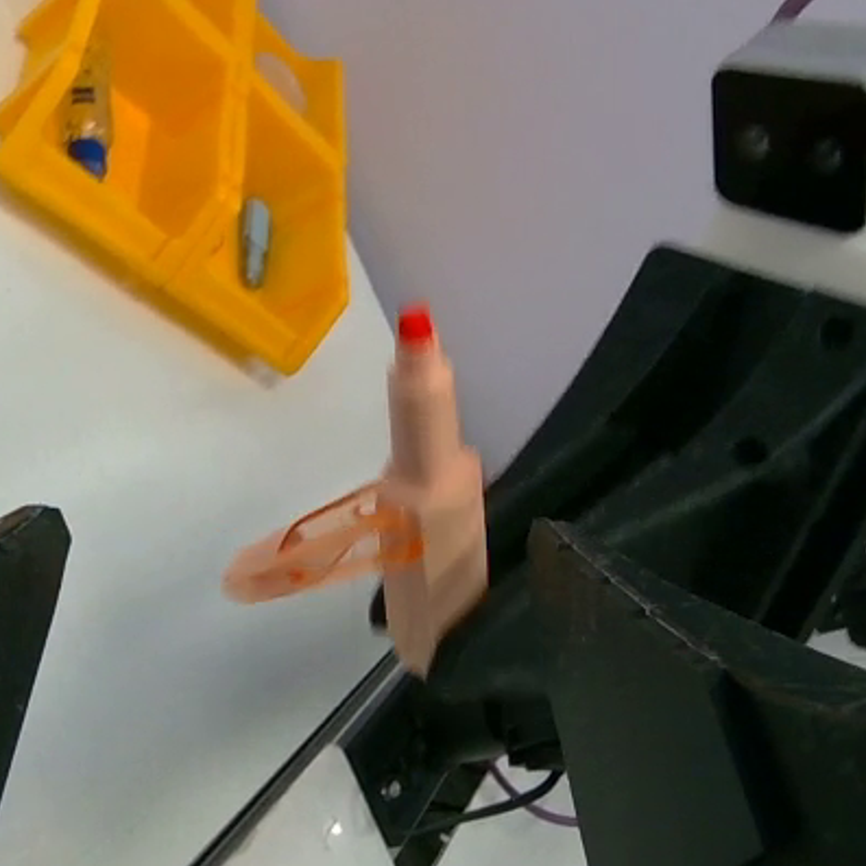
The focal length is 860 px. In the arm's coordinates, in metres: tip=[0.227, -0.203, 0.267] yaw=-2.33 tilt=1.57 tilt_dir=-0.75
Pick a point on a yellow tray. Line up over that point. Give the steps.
Yellow tray: at (210, 138)
Going straight down, the gripper lands at: (290, 531)
Gap right in the image ≈ 0.088 m (measured in the arm's xy plane; from this camera angle, the point appears left of the landing spot)
Gap up in the image ≈ 0.407 m
Image right, in the arm's axes = (cos(yaw), sin(yaw)) = (cos(-2.33), sin(-2.33)) = (-0.688, -0.725)
Image up, in the arm's axes = (-sin(yaw), cos(yaw)) = (0.725, -0.688)
Move = gap right × image right + gap up × image up = 0.088 × (-0.688, -0.725) + 0.407 × (0.725, -0.688) = (0.235, -0.344) m
New position = tip + move = (0.227, -0.203) + (0.235, -0.344) = (0.462, -0.547) m
Distance to move = √(0.235² + (-0.344)²) = 0.417 m
Lined up before moving (within 0.02 m)? 0.417 ≥ 0.02, so no
